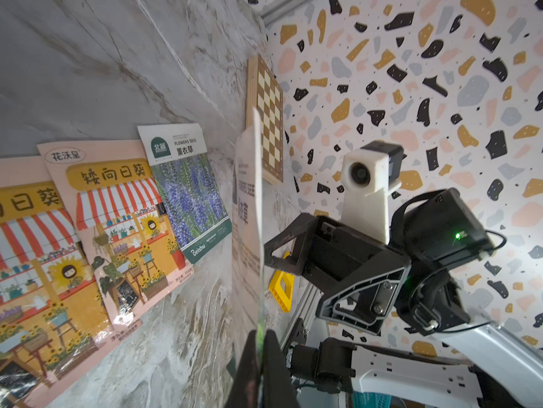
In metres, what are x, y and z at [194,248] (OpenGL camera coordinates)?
(-0.107, -0.059, -0.312)

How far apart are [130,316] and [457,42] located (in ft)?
2.50

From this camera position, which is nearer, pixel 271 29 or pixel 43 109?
pixel 43 109

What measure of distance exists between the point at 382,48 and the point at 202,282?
0.64m

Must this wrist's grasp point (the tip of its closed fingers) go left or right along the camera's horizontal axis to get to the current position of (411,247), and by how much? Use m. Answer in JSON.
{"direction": "right", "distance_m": 0.152}

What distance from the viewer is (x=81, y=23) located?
0.727 feet

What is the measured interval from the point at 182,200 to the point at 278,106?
36.0cm

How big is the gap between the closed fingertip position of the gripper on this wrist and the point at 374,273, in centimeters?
11.2

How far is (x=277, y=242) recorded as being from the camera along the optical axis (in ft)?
0.69

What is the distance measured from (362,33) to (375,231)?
0.57 meters

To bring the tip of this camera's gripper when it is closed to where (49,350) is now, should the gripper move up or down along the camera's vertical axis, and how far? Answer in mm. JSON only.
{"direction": "down", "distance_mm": 52}

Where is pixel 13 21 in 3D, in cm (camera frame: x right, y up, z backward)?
(-20.3, 13.4, -17.9)

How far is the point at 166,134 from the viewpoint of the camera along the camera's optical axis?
11.55 inches

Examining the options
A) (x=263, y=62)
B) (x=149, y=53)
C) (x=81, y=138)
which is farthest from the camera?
(x=263, y=62)

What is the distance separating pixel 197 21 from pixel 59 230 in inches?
13.91

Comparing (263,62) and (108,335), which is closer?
(108,335)

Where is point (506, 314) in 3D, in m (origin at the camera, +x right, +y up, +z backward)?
(0.619, -0.273, -0.611)

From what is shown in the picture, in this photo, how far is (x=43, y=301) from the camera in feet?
0.56

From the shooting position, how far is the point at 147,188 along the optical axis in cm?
26.2

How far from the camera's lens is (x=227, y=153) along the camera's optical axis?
40.5cm

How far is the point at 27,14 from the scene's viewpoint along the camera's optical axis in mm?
187

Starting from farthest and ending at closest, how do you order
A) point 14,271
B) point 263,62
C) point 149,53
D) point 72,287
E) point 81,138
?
point 263,62 > point 149,53 > point 81,138 > point 72,287 > point 14,271

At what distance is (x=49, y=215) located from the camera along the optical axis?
7.11 inches

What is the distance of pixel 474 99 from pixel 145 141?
26.69 inches

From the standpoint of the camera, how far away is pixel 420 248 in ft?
0.80

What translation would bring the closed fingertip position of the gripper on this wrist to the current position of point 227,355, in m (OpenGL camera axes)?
(-0.067, -0.169, -0.255)

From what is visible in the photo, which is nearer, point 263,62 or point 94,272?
point 94,272
